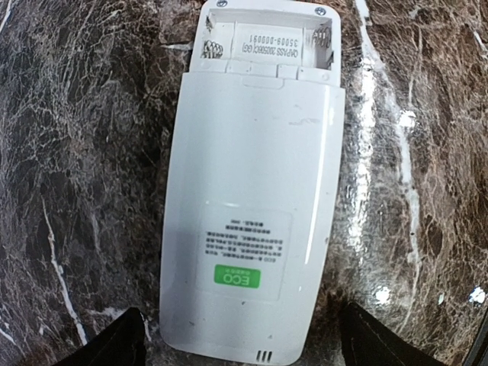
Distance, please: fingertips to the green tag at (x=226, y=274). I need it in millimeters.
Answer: 28 millimeters
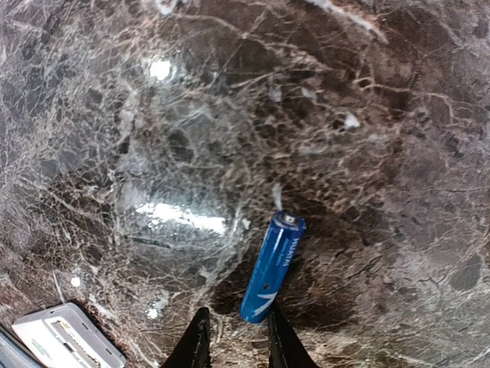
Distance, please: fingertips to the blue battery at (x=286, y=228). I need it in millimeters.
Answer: 47 millimeters
